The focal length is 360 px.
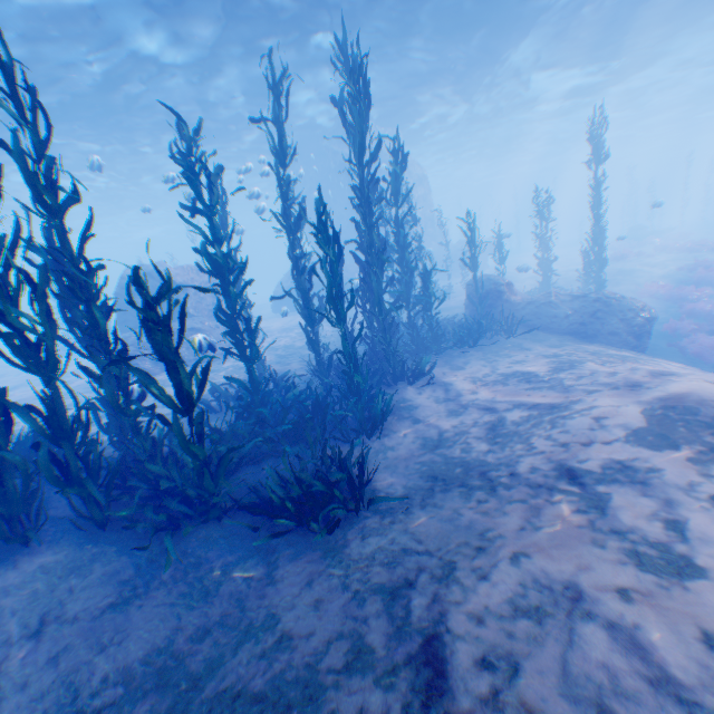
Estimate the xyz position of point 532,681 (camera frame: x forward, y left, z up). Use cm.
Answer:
(216, -106, -196)

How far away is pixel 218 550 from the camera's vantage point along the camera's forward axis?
4785 millimetres

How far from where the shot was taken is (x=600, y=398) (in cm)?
543

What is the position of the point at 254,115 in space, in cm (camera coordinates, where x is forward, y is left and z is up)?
(2225, 636, 1505)

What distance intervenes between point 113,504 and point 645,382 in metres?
8.39

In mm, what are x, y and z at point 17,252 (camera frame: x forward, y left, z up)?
(58000, 55191, 16947)

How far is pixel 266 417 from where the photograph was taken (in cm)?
747

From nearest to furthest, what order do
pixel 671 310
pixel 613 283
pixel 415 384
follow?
pixel 415 384 < pixel 671 310 < pixel 613 283

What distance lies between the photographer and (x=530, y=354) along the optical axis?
401 inches

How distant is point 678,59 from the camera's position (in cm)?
2506

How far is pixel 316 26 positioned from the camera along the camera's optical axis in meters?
14.8

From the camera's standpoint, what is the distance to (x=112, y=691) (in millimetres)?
3246

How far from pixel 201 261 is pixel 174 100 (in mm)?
12071

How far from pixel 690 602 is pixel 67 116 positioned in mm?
27532

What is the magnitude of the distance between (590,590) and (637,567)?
0.43 meters

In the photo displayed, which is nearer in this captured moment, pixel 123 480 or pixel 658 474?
pixel 658 474

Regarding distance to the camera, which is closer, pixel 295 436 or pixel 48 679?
pixel 48 679

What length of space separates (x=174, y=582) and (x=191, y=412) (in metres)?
2.08

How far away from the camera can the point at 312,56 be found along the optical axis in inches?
666

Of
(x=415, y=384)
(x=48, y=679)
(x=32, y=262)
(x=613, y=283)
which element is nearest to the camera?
(x=48, y=679)

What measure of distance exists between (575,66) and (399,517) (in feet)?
102

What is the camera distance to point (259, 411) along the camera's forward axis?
7.38m
